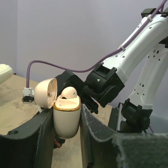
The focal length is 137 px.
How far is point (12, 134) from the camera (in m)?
0.07
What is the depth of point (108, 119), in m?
0.61
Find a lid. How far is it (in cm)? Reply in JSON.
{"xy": [45, 97], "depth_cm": 10.1}
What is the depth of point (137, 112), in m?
0.42
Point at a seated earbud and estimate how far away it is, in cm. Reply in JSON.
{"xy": [68, 92], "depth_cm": 12.7}
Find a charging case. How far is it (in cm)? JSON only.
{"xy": [66, 120], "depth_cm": 10.3}
